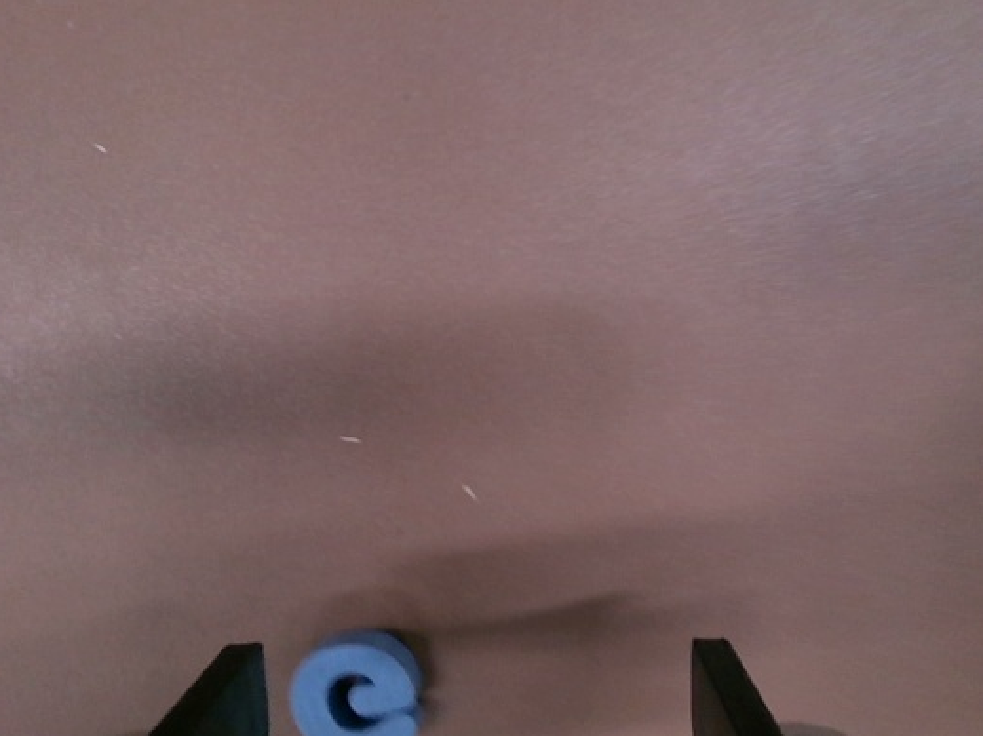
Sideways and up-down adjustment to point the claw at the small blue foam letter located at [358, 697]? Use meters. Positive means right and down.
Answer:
[-0.031, +0.018]
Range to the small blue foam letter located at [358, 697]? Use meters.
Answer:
0.181
